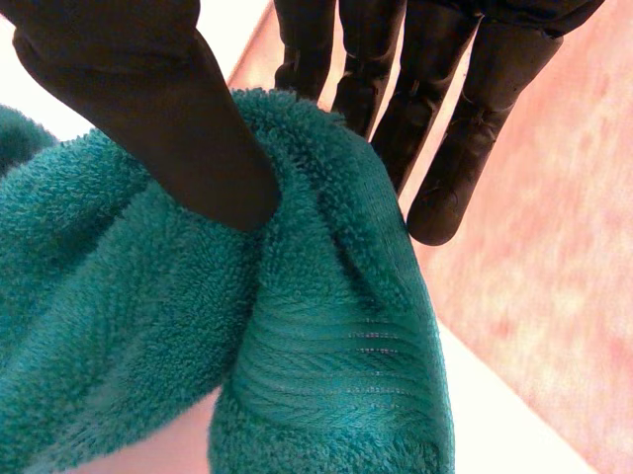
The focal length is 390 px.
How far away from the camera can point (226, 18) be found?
3.073 ft

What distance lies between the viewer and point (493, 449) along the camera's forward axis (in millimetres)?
441

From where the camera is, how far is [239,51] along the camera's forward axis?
37.86 inches

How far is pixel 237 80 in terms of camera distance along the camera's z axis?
3.242 feet
